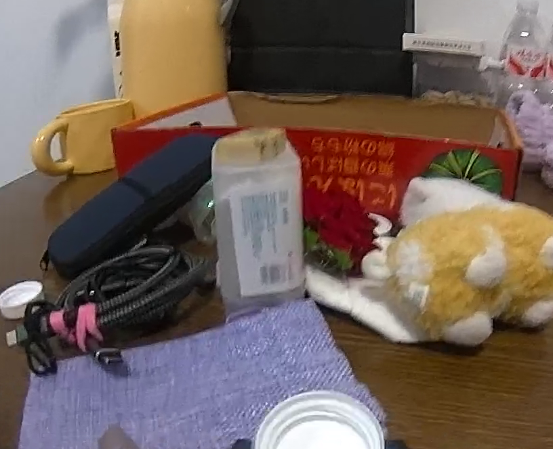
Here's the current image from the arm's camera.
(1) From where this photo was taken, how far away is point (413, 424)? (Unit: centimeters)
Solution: ~17.9 cm
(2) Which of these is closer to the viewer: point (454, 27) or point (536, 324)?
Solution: point (536, 324)
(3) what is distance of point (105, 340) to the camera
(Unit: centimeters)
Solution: ~24.0 cm
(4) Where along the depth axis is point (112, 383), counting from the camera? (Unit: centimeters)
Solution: ~20.6 cm
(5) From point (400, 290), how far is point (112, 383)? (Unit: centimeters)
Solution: ~13.6 cm
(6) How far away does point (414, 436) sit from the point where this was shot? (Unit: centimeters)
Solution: ~17.3 cm
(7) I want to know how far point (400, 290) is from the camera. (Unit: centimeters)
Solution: ~22.1 cm
